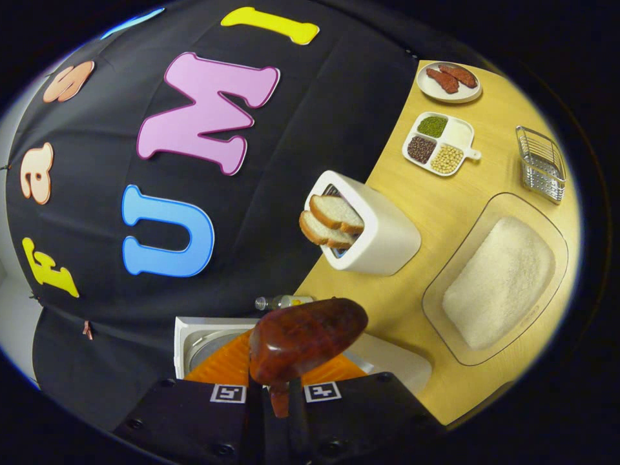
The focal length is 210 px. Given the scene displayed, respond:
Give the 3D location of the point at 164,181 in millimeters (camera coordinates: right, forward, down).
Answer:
(-355, 405, -152)

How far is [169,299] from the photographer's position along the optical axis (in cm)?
52.3

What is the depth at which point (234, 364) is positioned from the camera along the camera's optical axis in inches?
3.15

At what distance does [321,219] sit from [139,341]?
0.857 metres

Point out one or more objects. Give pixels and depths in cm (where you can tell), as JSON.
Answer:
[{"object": "small plate", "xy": [448, 81]}, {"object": "wooden spoon", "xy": [306, 338], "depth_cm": 6.5}, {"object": "wire basket", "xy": [540, 163]}]

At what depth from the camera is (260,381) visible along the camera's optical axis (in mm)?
69

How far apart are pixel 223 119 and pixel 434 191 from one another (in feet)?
1.651

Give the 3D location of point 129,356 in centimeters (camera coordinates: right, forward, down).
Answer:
(-74.0, 45.8, 61.9)

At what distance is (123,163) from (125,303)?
52.0cm

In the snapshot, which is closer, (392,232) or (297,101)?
(392,232)

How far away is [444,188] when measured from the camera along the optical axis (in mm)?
338

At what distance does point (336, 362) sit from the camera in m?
0.088

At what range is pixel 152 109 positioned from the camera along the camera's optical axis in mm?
298

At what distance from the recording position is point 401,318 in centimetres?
36.1

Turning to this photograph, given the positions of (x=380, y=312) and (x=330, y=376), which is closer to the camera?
(x=330, y=376)

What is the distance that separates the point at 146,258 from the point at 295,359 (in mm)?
605

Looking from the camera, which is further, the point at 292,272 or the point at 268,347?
the point at 292,272

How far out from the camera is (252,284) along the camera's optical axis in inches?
25.27
